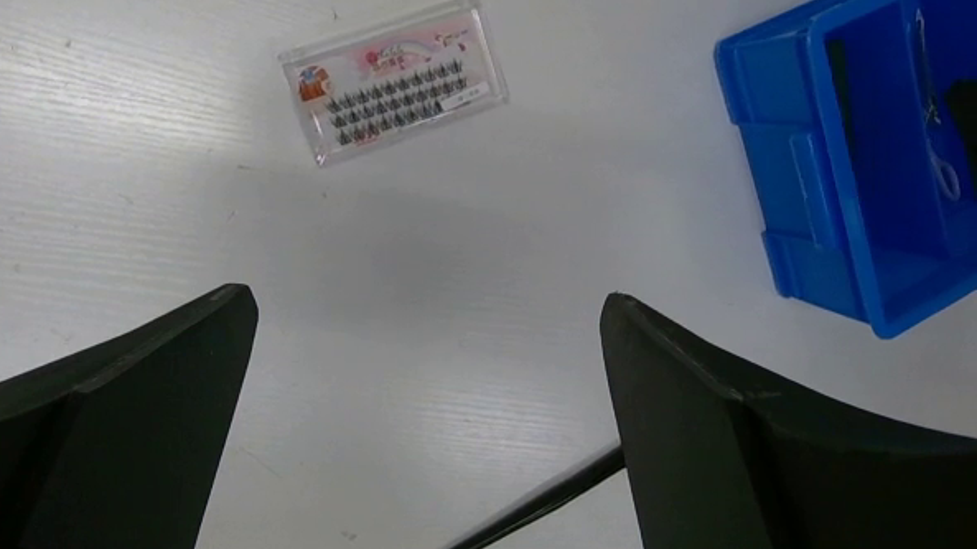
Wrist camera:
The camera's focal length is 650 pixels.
> Please say if the blue divided tray seen at column 839, row 200 is on the left or right of the tool. Answer in a sentence.
Measured against the claw, the blue divided tray seen at column 839, row 200 lies right.
> Along the approach direction, how far must the gripper still advance to reach the blue divided tray seen at column 839, row 200 in centimetres? Answer in a sentence.
Looking down the gripper's axis, the fingertips are behind the blue divided tray seen at column 839, row 200 by 16.3 cm.
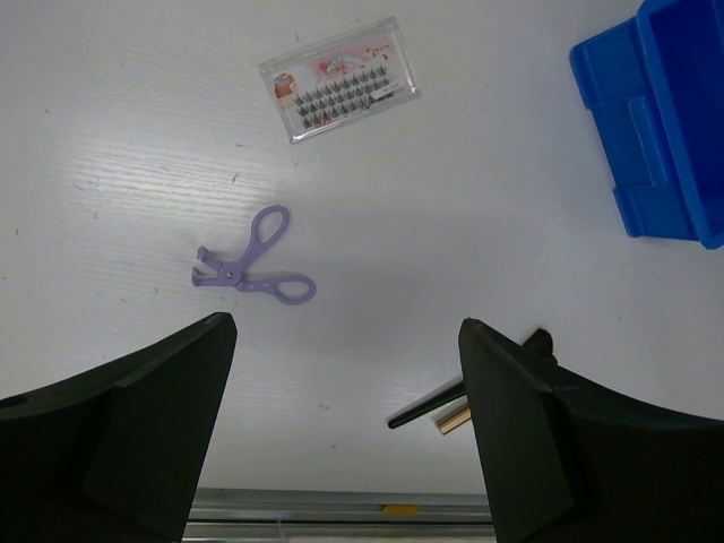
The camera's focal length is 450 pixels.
> Please say if the blue divided tray seen at column 649, row 76 is on the left or right of the tool. Answer in a sentence.
Measured against the claw, the blue divided tray seen at column 649, row 76 lies right.
> Along the approach direction, how far must the gripper still advance to reach the lilac scissors seen at column 230, row 272 in centimetres? Answer in a sentence.
Looking down the gripper's axis, the fingertips are behind the lilac scissors seen at column 230, row 272 by 15.1 cm.
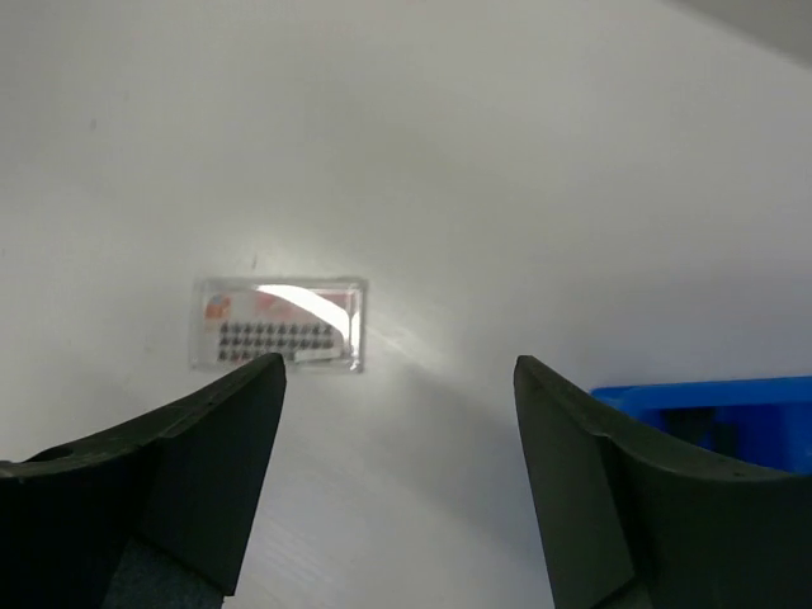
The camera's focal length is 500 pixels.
> Please say if the blue tray seen at column 774, row 430 is on the left or right of the tool. Answer in a sentence.
Measured against the claw, the blue tray seen at column 774, row 430 lies right.
> Along the approach direction, how far must the gripper still advance to reach the blue tray seen at column 774, row 430 in centimetres? Answer in a sentence.
Looking down the gripper's axis, the fingertips are behind the blue tray seen at column 774, row 430 by 3.5 cm.
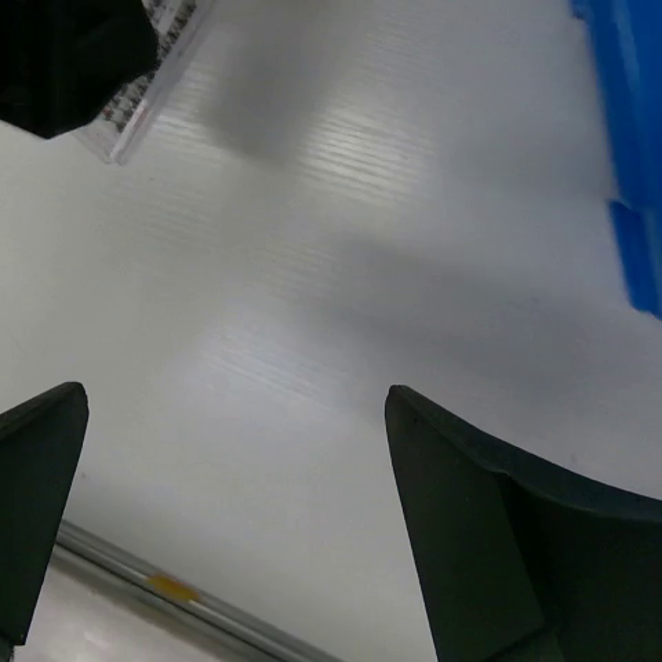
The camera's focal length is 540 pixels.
> Please say if the blue tray seen at column 636, row 35 is on the left or right of the tool. Answer in a sentence.
Measured against the claw, the blue tray seen at column 636, row 35 lies right.
> Along the approach direction, how far must the gripper still advance to reach the blue tray seen at column 636, row 35 in centimetres? Answer in a sentence.
Looking down the gripper's axis, the fingertips are behind the blue tray seen at column 636, row 35 by 9.6 cm.
